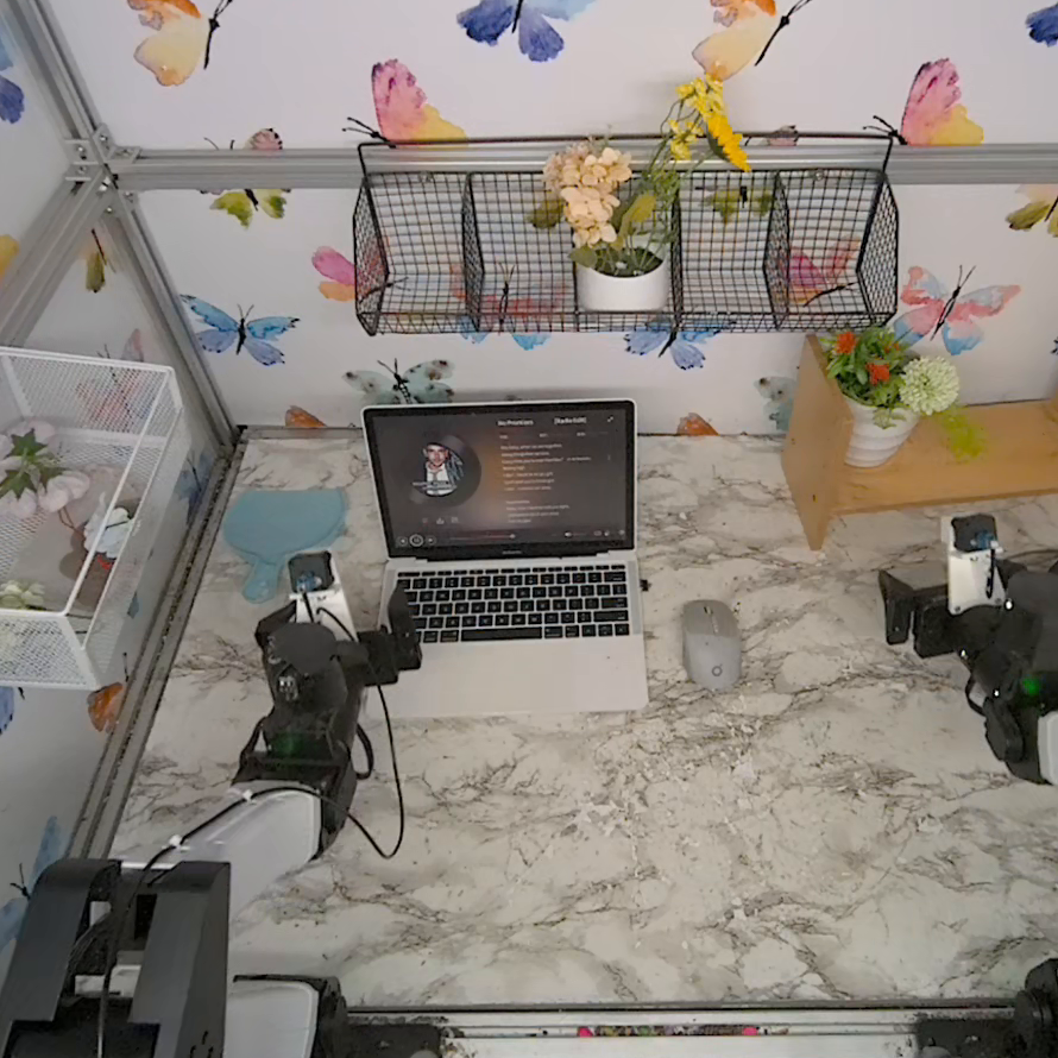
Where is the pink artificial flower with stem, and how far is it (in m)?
(21, 465), 0.730 m
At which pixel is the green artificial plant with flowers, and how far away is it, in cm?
(870, 369), 97.4 cm
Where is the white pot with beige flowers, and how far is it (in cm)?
(618, 252), 90.8 cm
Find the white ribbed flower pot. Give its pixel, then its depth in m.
(874, 436), 1.020 m
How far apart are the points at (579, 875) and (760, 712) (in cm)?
25.8
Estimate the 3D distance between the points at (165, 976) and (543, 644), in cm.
60.7
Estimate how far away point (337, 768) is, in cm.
69.3
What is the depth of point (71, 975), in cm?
47.1
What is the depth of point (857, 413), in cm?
99.4
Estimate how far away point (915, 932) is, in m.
0.83
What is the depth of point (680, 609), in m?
1.05
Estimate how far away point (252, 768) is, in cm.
69.7
